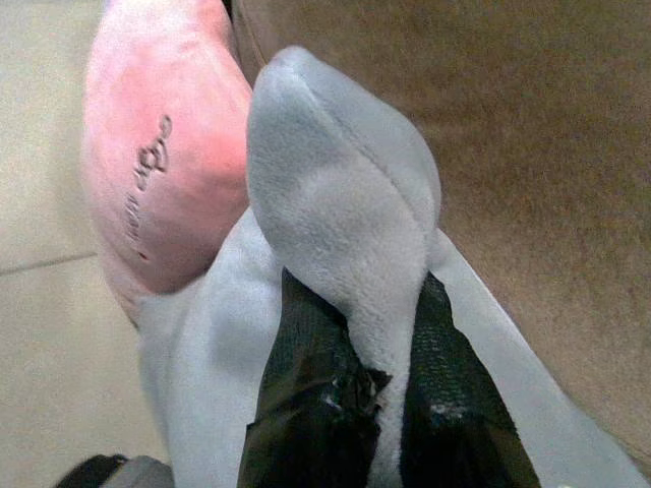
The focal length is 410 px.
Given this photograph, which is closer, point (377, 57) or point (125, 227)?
point (377, 57)

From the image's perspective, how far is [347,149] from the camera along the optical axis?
0.06 metres

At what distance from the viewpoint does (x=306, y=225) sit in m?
0.06

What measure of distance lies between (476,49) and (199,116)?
16.8 cm

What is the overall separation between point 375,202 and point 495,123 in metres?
0.18

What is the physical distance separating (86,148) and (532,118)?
0.33 m

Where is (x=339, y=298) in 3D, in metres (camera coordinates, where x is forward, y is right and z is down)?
(0.062, 0.002, 0.008)

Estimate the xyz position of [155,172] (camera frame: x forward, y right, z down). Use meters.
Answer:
(0.275, -0.114, -0.046)

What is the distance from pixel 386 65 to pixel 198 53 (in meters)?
0.13

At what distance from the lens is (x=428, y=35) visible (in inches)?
9.37

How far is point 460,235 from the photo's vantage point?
7.89 inches

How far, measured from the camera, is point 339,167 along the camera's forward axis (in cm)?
6.2

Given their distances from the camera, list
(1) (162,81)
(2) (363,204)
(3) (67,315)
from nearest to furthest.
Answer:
(2) (363,204), (1) (162,81), (3) (67,315)

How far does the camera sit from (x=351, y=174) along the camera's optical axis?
0.205 ft

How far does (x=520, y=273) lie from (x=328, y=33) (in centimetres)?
17.4

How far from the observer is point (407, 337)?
0.198ft

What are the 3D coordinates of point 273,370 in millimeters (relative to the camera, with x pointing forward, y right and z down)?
(61, -8, 19)

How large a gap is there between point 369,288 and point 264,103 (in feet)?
0.11

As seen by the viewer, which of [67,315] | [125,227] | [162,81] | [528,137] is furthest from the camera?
[67,315]

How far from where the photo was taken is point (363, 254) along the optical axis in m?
0.06

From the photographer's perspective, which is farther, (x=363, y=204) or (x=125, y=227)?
(x=125, y=227)

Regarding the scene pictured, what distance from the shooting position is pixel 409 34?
9.39 inches

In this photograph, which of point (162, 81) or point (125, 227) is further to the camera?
point (125, 227)
